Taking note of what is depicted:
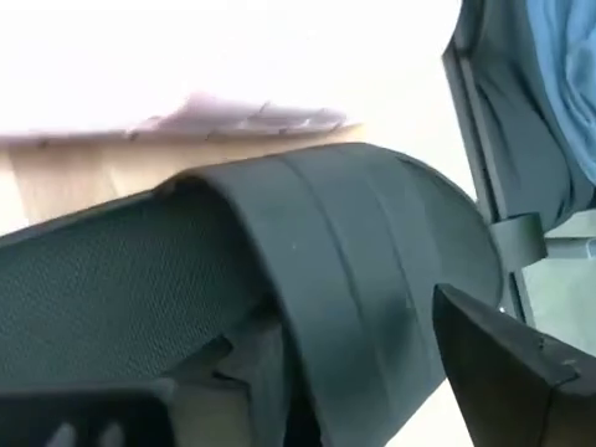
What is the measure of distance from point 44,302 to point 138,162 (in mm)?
56

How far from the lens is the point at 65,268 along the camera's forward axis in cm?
10.9

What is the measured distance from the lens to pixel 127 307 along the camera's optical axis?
111 mm

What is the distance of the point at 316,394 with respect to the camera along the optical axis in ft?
0.284

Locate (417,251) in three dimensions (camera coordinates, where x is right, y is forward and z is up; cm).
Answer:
(3.5, 11.3, -0.8)

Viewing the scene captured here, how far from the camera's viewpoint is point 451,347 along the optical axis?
89 mm

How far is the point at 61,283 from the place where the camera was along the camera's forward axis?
0.356 ft

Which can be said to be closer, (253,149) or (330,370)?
(330,370)

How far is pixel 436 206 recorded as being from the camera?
0.130 meters

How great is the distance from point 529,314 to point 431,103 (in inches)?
4.81

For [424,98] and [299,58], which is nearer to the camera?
[299,58]

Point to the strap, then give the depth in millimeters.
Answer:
(301,248), 89 millimeters

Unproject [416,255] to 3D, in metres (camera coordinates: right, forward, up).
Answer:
(0.034, 0.112, -0.009)

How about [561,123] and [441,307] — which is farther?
[561,123]

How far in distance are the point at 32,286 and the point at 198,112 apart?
0.062 meters

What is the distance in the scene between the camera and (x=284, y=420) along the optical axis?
0.083m

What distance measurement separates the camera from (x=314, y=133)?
0.166 meters

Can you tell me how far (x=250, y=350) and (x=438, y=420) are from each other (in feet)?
0.481
